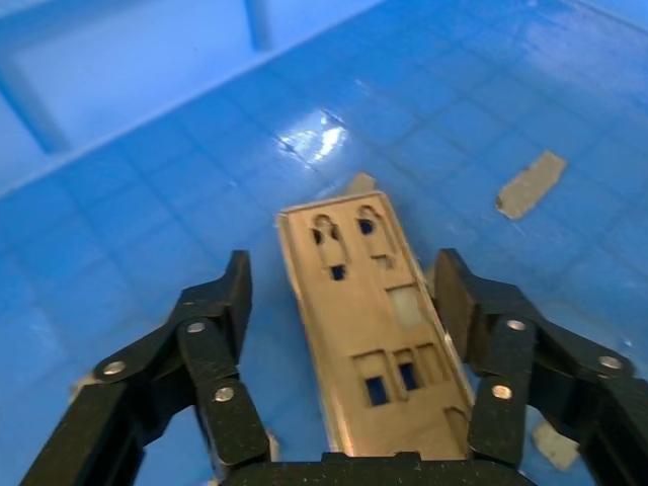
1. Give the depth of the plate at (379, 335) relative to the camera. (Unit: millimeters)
146
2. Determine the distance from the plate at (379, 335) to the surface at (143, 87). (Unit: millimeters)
161
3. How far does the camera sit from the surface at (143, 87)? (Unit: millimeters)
208
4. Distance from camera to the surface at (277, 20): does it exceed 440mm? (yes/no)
no
